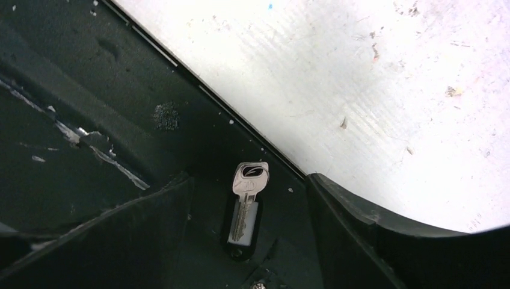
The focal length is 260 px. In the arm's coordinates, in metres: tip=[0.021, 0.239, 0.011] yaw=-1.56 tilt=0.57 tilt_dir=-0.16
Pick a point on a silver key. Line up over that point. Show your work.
Silver key: pixel (252, 171)
Where the gripper would land: (247, 172)
Error right in the image ≈ 0.003 m
Error up in the image ≈ 0.000 m
Image right, in the arm's axes = (cos(yaw), sin(yaw)) = (cos(-1.56), sin(-1.56)) = (0.011, -1.000)
Image up, in the arm's axes = (-sin(yaw), cos(yaw)) = (1.000, 0.011)
Move = error right × image right + error up × image up = 0.003 × (0.011, -1.000) + 0.000 × (1.000, 0.011) = (0.000, -0.003) m
New position = tip + move = (0.021, 0.239) + (0.000, -0.003) = (0.021, 0.236) m
Distance to move = √(0.000² + (-0.003)²) = 0.003 m
Lined up already (within 0.02 m)? 0.003 < 0.02, so yes
